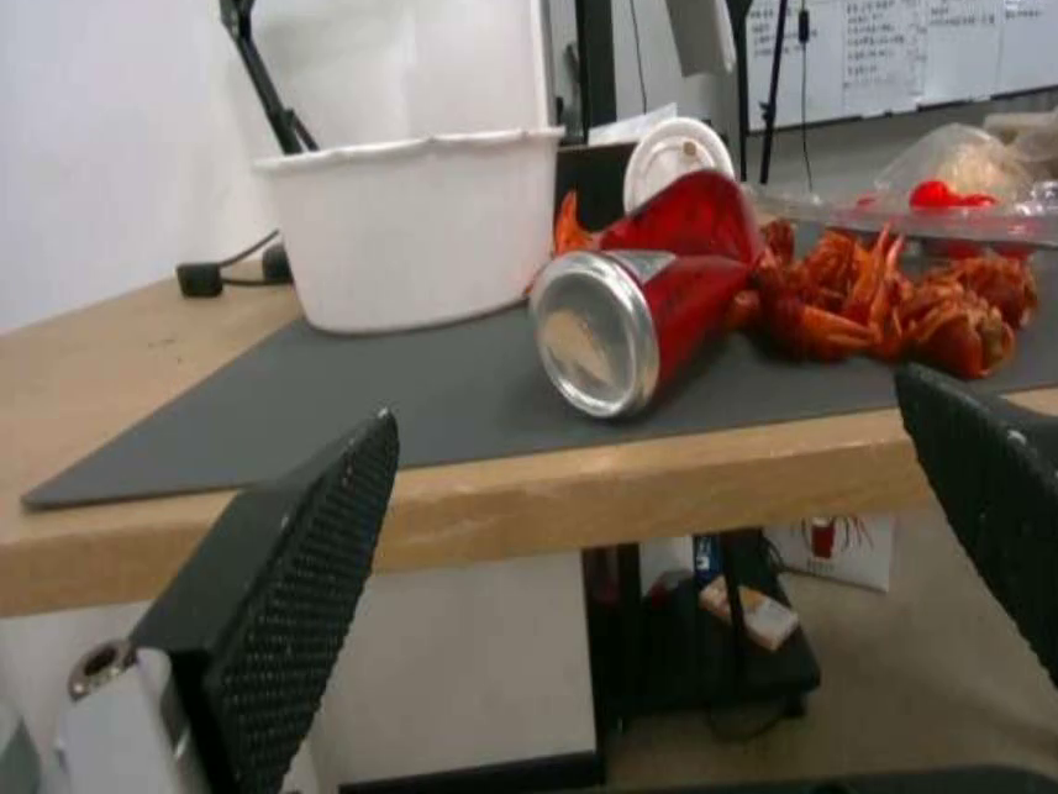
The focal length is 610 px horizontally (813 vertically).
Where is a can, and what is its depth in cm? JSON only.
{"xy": [622, 316], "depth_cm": 21.9}
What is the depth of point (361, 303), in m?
0.395
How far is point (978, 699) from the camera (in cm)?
112.2
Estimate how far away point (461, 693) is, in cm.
101.4
